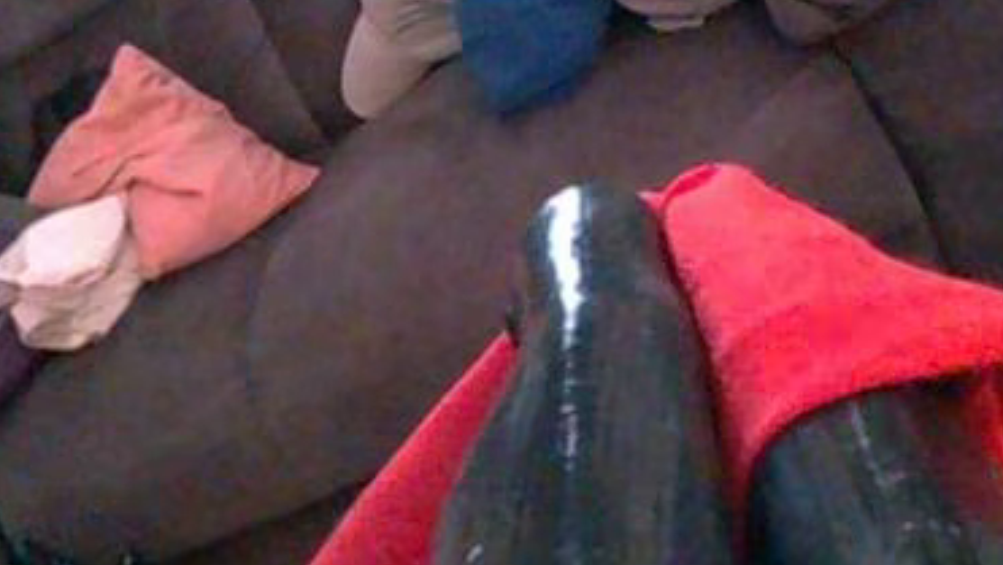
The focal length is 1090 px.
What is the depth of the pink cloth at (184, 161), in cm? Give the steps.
Physical size ≈ 19.6 cm
Edges: (135, 233), (222, 106)
Size in the image = √((222 - 135)² + (233 - 106)²) = 154 px
Distance = focal length × physical size / size in the image = 1090 × 19.6 / 154 = 138.7 cm
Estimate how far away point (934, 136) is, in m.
0.87
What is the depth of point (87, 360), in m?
1.25
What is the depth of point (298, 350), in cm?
103.9
